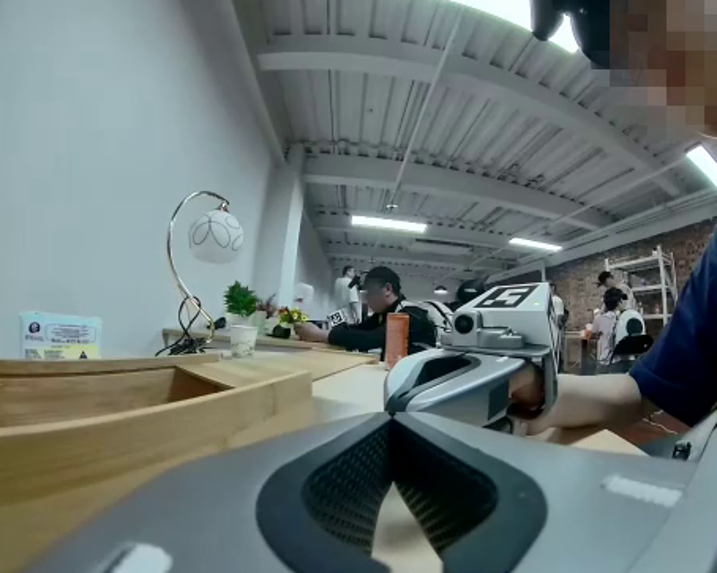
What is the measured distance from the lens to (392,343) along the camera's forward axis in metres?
0.69

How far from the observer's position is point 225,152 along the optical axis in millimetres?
1646

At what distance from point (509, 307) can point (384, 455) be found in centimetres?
15.9

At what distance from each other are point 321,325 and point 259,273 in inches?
62.05

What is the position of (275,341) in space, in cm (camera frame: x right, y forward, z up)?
(-41.1, 113.6, -26.8)

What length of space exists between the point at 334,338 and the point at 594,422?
3.464 feet

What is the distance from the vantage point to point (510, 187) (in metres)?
3.21

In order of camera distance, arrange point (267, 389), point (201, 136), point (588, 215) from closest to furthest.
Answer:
point (267, 389), point (201, 136), point (588, 215)

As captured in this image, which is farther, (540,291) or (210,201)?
(210,201)

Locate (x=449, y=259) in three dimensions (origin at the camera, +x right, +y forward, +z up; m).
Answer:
(2.078, 5.227, 0.639)

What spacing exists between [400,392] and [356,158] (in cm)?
387.6

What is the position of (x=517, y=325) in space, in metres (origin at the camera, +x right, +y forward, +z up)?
(0.131, 0.170, -0.032)

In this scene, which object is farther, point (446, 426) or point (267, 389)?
point (267, 389)

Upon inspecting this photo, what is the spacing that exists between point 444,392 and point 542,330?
112 mm

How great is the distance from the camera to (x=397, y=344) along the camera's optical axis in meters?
0.69

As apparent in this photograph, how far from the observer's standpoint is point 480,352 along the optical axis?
6.85 inches

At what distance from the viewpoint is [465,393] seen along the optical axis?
0.11 meters

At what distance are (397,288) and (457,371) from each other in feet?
4.01

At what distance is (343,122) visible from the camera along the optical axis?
111.77 inches

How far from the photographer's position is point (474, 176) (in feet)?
10.68

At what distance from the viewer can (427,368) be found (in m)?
0.16

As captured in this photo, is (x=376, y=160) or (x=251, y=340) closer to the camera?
(x=251, y=340)

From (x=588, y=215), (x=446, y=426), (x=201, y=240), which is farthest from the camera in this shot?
(x=588, y=215)
